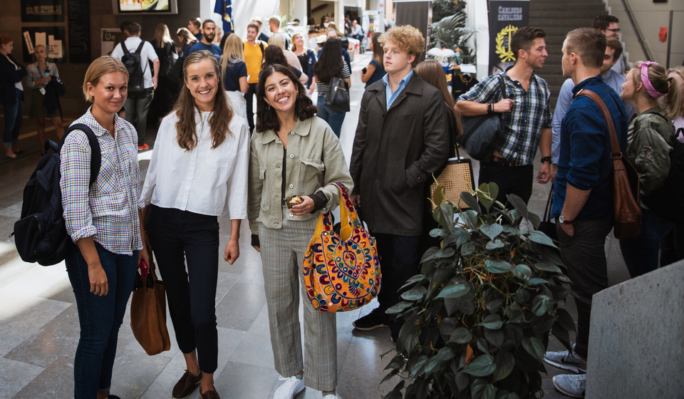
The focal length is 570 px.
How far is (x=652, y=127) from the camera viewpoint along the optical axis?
3.25m

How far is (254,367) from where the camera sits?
335 cm

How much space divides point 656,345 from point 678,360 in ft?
0.49

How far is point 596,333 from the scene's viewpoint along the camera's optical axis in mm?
2252

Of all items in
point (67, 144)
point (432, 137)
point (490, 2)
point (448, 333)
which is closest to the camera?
point (448, 333)

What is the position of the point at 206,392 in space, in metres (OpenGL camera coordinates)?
(-0.72, -1.02, -2.98)

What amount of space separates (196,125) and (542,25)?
12.0 m

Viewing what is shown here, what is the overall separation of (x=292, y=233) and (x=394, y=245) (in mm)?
885

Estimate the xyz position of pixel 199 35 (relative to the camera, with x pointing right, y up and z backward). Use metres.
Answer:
(-2.68, 3.08, -10.60)

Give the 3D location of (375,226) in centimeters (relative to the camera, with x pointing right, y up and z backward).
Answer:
(21, -16, -345)

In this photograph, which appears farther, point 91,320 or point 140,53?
point 140,53

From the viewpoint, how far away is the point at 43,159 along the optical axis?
2.39 meters

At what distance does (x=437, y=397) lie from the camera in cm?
210

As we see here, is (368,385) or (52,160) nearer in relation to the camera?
(52,160)

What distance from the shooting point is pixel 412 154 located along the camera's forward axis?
338 centimetres

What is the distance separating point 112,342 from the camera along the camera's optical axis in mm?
2783

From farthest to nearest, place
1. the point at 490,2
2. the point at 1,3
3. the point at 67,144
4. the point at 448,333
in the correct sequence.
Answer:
the point at 1,3 > the point at 490,2 > the point at 67,144 > the point at 448,333

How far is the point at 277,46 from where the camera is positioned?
6625 mm

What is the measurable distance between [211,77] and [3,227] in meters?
3.89

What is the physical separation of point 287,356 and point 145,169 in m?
5.31

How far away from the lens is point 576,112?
9.52 feet

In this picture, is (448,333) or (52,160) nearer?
(448,333)

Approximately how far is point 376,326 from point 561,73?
9.69 metres
